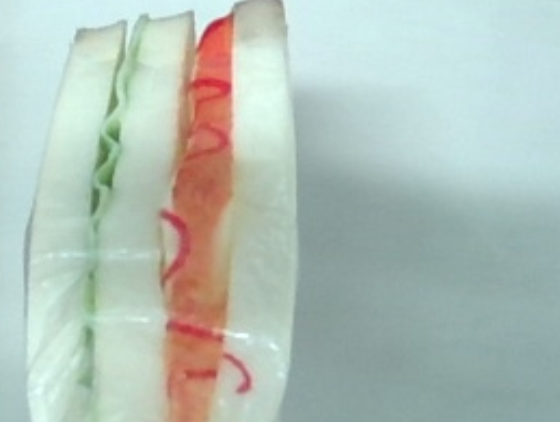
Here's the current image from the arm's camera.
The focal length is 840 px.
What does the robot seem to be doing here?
It may be about to pick up the wrapped food, though no gripper is in view.

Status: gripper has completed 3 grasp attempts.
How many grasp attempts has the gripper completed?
The gripper has completed 3 grasp attempts.

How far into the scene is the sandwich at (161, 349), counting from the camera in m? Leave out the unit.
0.129

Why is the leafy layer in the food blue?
The leafy layer is actually pale green, not blue.

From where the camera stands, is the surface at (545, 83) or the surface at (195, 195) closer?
surface at (195, 195)

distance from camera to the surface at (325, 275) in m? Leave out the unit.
0.305

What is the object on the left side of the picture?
a sandwich in clear wrapping

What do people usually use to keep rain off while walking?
an umbrella or a raincoat

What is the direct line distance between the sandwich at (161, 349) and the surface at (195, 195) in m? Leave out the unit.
0.028

